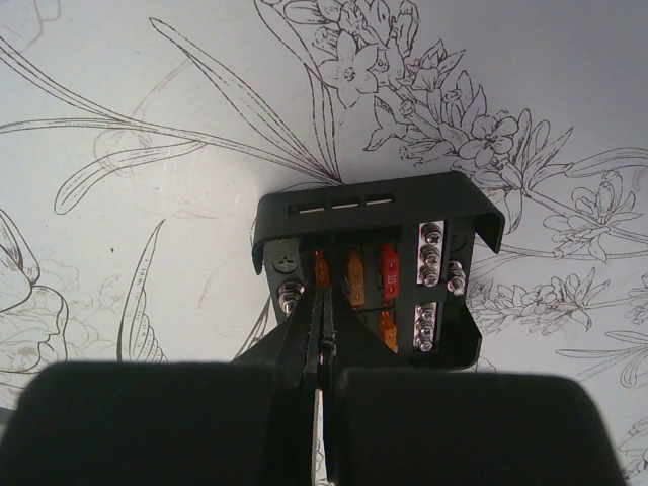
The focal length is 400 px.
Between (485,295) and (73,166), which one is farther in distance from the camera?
(485,295)

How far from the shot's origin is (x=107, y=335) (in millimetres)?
193

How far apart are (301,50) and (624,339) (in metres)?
0.246

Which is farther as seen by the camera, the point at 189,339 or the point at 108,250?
the point at 189,339

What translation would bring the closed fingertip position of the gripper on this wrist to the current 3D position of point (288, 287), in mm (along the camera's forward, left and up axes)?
(2, 9, 2)

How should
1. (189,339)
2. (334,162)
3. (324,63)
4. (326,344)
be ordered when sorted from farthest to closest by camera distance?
(189,339)
(334,162)
(324,63)
(326,344)

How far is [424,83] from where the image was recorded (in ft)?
0.460

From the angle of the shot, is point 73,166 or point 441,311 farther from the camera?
point 441,311

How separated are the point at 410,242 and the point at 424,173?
3.4cm

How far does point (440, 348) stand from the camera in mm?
181

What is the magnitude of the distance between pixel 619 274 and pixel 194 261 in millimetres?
212

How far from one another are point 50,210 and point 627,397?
1.179 feet

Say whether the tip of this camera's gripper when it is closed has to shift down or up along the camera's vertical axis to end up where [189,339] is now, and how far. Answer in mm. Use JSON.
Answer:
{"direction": "down", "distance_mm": 30}

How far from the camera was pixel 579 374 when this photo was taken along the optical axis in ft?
0.828

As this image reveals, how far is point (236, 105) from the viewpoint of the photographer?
0.138 m

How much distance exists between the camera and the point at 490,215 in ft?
0.450

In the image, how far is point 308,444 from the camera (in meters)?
0.067

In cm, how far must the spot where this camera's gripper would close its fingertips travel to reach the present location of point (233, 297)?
5.4

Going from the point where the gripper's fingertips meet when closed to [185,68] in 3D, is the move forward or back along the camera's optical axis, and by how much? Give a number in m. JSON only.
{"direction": "back", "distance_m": 0.019}

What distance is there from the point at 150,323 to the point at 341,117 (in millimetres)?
132

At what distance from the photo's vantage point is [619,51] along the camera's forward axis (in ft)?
0.461

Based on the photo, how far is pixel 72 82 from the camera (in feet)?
0.422

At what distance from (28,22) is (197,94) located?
5.1cm

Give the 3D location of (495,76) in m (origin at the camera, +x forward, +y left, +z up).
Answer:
(0.141, -0.060, 0.060)

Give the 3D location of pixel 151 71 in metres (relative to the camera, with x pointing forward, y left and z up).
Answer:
(0.129, 0.058, 0.057)

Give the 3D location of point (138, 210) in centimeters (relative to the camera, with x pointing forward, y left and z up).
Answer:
(15.7, 7.5, 1.4)

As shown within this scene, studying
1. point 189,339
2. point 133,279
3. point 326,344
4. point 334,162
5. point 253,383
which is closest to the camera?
point 253,383
